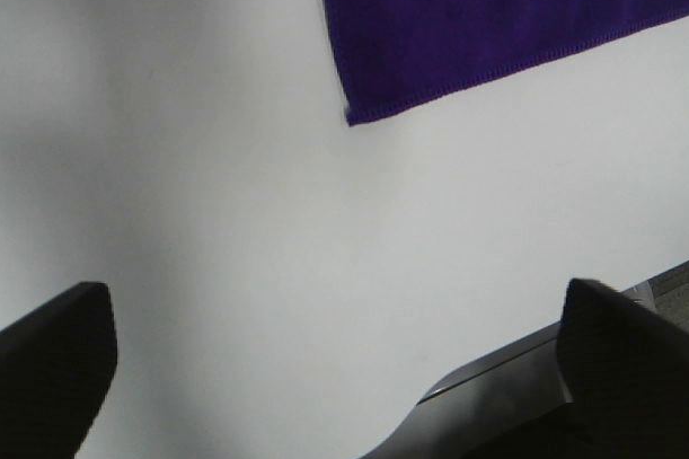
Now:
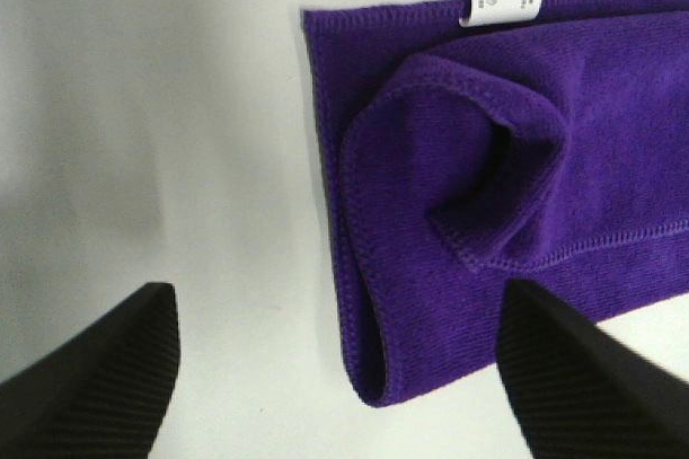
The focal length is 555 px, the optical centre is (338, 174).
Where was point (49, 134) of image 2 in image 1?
out of view
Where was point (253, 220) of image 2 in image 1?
out of view
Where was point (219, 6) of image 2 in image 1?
out of view
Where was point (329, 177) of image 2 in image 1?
out of view
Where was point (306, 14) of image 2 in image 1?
out of view
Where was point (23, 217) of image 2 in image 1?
out of view
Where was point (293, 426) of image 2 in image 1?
out of view
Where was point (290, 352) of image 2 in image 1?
out of view
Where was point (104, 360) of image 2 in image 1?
on the gripper
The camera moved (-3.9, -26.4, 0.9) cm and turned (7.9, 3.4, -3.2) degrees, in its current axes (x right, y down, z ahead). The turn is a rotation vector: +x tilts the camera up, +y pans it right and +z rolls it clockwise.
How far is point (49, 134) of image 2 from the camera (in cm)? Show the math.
Match in image 1: out of view, so can't triangulate
Estimated depth: about 13.7 cm
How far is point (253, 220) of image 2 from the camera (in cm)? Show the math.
Match in image 1: out of view, so can't triangulate
Estimated depth: about 16.0 cm
